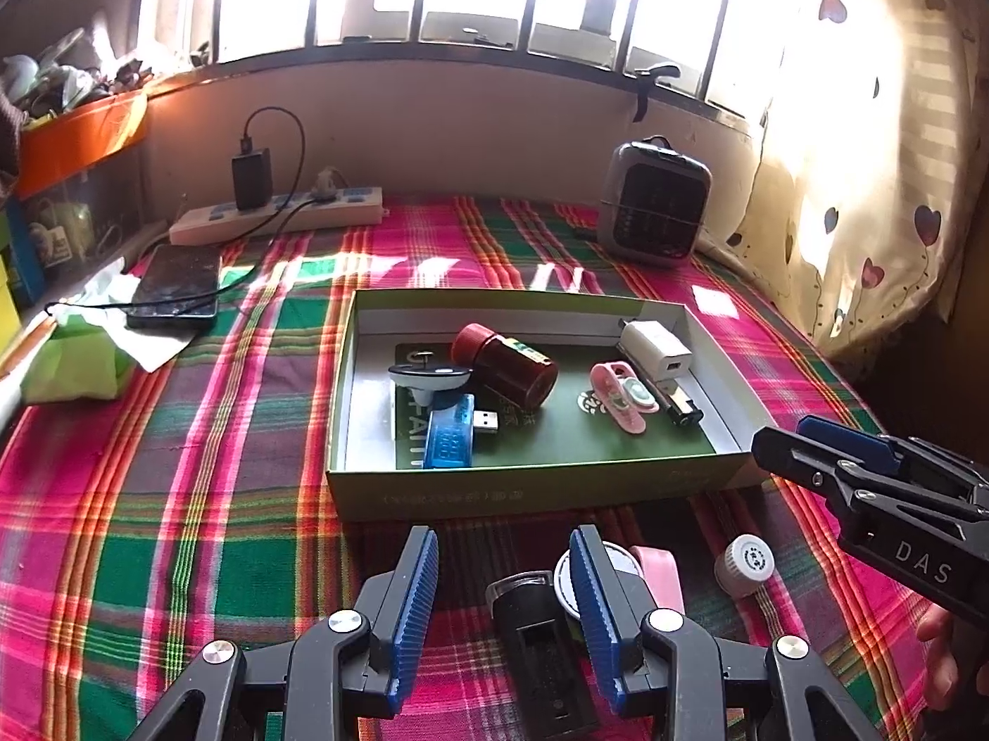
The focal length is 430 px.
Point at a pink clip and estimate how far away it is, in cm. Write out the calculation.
Position in the image: (621, 395)
Edge pixels: (598, 363), (645, 426)
Span in pixels = √((645 - 598)² + (426 - 363)²) = 79 px
Physical span ≈ 4.8 cm
Distance = focal length · physical span / span in pixels = 430 · 4.8 / 79 = 26.1 cm
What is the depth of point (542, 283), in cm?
36.8
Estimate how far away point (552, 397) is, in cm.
26.0
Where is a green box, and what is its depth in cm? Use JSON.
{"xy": [473, 493], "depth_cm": 17.9}
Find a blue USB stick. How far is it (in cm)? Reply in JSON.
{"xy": [452, 433], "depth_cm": 20.7}
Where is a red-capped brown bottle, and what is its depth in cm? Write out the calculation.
Position in the image: (508, 366)
Edge pixels: (488, 388), (517, 341)
Span in pixels = √((517 - 488)² + (388 - 341)²) = 55 px
Physical span ≈ 3.1 cm
Distance = focal length · physical span / span in pixels = 430 · 3.1 / 55 = 24.2 cm
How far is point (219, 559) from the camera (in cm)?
15.8
